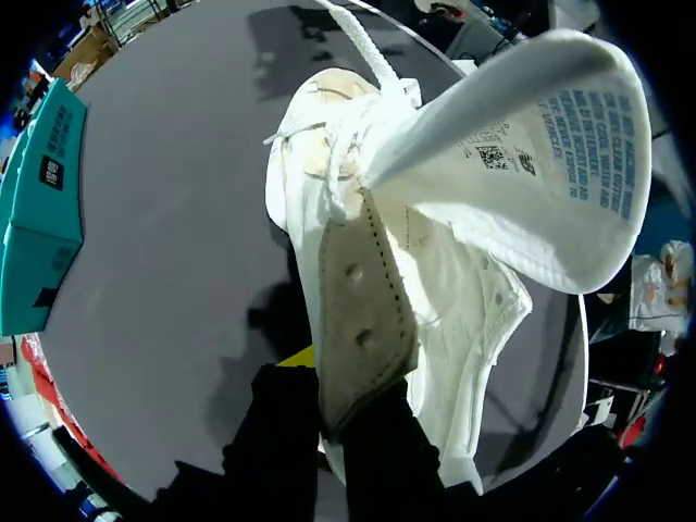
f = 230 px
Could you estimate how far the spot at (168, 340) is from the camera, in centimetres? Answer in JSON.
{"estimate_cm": 17.3}
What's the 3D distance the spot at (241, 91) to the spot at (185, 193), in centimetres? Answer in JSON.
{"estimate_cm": 13.9}
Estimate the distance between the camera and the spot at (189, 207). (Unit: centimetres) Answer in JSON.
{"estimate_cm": 18.7}
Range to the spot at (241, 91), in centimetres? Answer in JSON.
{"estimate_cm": 20.3}
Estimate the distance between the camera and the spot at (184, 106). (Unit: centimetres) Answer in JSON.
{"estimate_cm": 19.3}
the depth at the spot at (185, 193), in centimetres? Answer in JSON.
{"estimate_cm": 18.7}
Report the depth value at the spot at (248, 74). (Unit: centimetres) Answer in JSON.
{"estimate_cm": 20.6}
